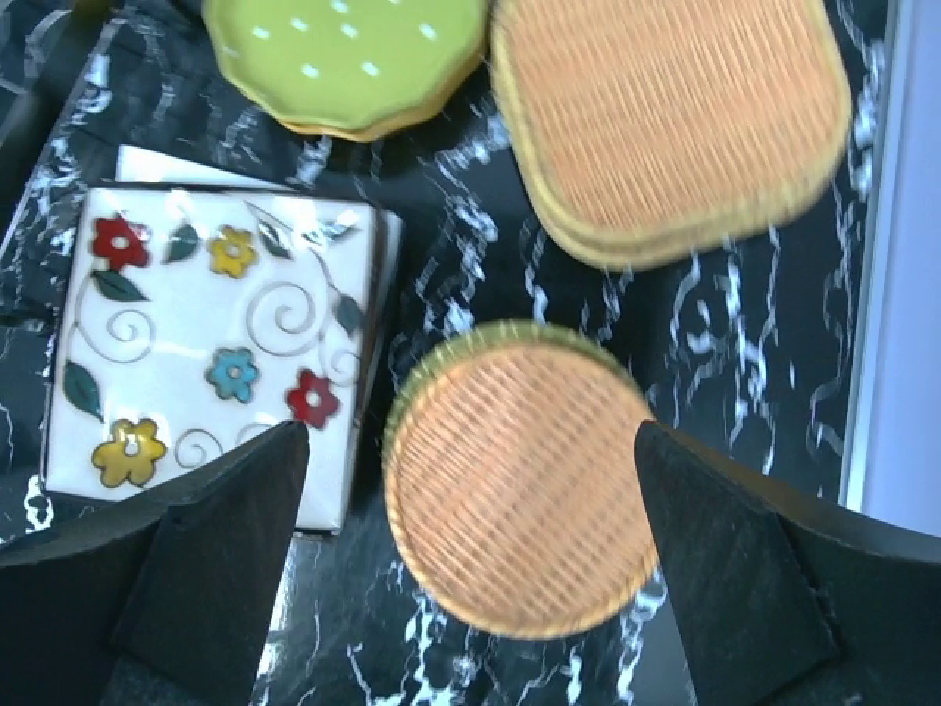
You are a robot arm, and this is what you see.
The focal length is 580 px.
Question: from the fingertips, is the green plate at (334,65) under 50 cm away
Reply YES or NO.
Answer: YES

Question: Which is closer to the gripper's fingertips, the wicker plate at (518,518) or the flowered plate at (213,316)?
Answer: the wicker plate

